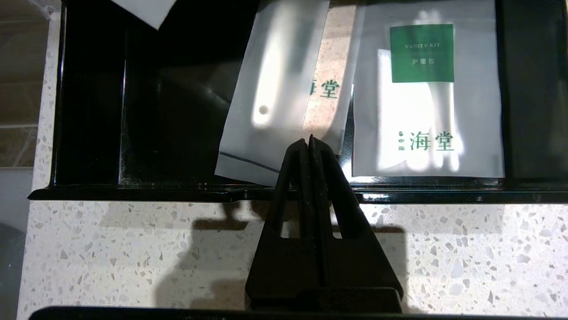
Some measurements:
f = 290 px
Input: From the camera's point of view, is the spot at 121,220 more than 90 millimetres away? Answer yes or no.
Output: yes
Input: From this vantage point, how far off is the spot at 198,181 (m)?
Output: 0.156 metres.
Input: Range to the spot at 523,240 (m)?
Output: 0.140 metres.
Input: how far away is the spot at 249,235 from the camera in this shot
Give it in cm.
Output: Roughly 15.5 centimetres from the viewpoint.
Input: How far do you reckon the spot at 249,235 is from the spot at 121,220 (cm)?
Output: About 7.4 centimetres.
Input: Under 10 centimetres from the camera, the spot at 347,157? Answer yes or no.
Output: no
